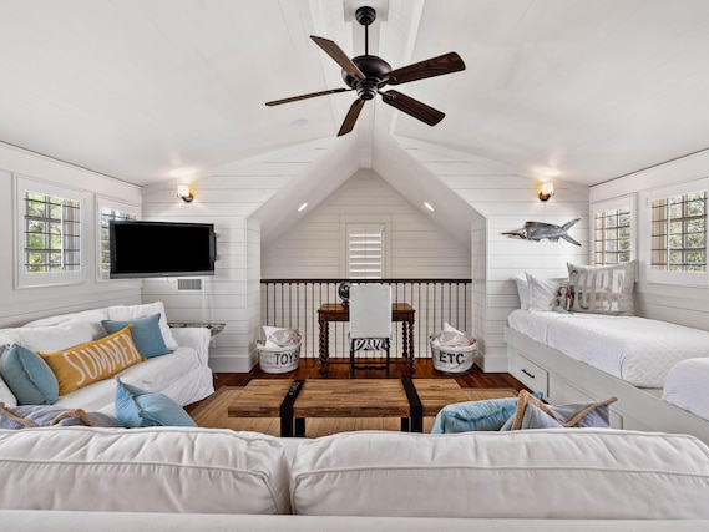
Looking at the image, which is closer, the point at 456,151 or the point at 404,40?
the point at 404,40

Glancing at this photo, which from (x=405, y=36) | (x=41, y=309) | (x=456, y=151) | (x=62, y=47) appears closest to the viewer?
(x=62, y=47)

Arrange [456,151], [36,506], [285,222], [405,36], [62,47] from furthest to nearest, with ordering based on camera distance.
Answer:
[285,222] > [456,151] > [405,36] > [62,47] > [36,506]

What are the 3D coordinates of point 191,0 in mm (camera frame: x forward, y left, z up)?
(1982, 856, 1399)

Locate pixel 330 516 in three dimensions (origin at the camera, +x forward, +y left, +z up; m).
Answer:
(0.76, 0.05, -0.51)

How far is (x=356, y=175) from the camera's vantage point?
675 centimetres

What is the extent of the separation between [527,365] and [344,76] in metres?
3.37

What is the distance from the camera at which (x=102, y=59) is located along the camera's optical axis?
7.36 ft

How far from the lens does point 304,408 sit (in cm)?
223

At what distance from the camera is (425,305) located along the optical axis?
263 inches

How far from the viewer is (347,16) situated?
2.55 m

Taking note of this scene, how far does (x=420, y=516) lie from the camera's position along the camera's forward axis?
0.76 meters

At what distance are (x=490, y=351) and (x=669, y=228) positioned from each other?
2.22 meters

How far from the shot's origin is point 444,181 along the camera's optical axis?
4450 mm

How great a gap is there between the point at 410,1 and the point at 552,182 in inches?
117

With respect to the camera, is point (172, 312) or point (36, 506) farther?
point (172, 312)

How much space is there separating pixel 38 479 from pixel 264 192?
3.98 meters

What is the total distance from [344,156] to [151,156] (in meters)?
2.50

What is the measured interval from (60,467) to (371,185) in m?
6.27

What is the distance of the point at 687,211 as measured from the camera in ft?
10.2

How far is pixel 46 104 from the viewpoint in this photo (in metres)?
2.56

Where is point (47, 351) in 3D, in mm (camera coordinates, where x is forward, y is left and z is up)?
(2639, 2115, -595)

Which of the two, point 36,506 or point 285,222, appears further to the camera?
point 285,222
